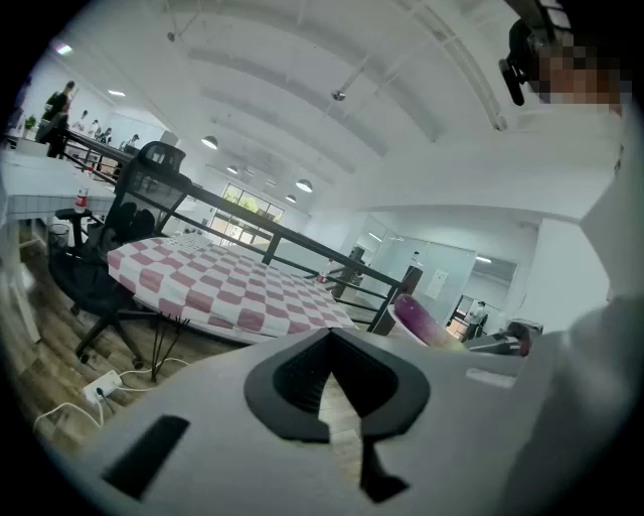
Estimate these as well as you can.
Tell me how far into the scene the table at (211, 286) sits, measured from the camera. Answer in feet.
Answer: 1.6 ft
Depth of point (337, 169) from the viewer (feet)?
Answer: 15.4 ft
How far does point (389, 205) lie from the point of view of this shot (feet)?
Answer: 9.1 ft
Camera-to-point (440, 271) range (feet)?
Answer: 10.9 ft
